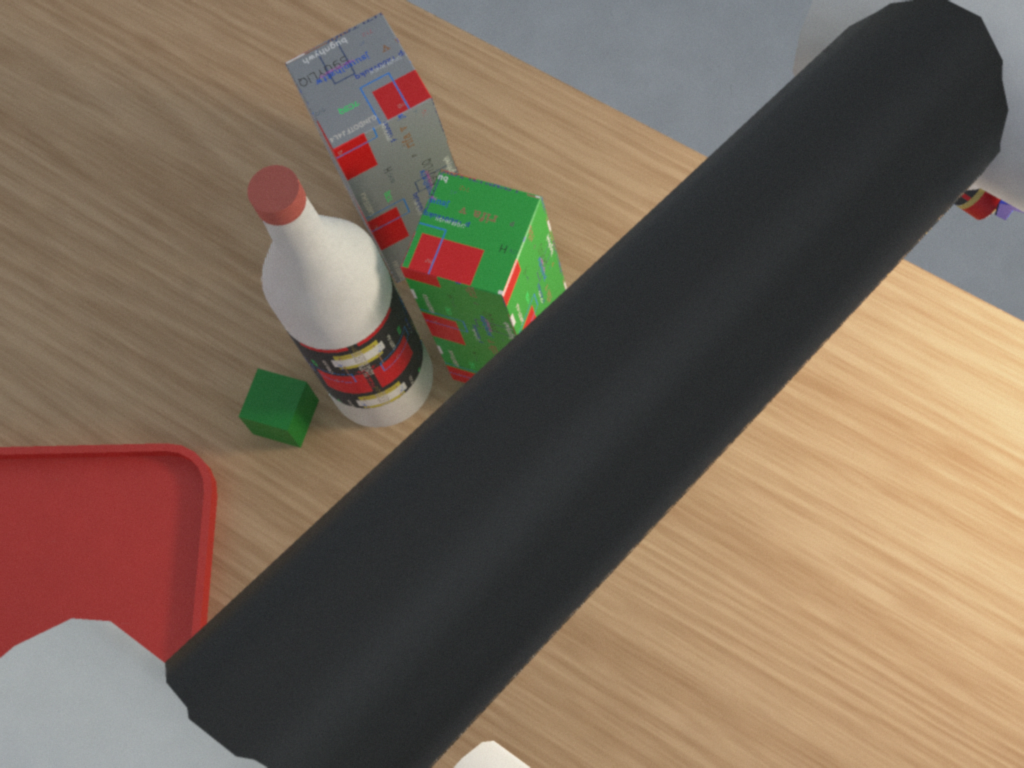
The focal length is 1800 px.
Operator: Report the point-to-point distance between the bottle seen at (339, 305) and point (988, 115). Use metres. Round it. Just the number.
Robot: 0.5
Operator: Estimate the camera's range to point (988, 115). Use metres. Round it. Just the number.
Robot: 0.7
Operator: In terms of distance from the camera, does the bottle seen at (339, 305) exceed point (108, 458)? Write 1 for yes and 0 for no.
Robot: 0
